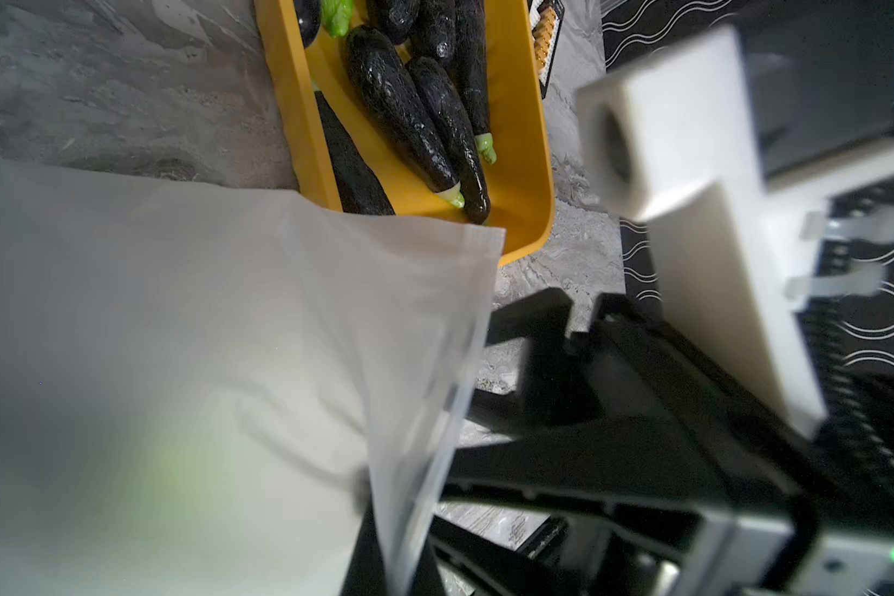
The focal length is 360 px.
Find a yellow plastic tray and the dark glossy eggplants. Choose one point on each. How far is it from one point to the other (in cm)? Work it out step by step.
Yellow plastic tray: pixel (520, 141), depth ~ 35.4 cm
Dark glossy eggplants: pixel (408, 113), depth ~ 28.3 cm
Gap across the image ~ 11.2 cm
Depth gap = 35.4 - 28.3 = 7.1 cm
Straight-line distance = sqrt(gap across the image**2 + depth gap**2) = sqrt(11.2**2 + 7.1**2) = 13.3 cm
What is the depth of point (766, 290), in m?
0.08
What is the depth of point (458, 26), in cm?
32.7
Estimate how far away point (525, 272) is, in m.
0.44
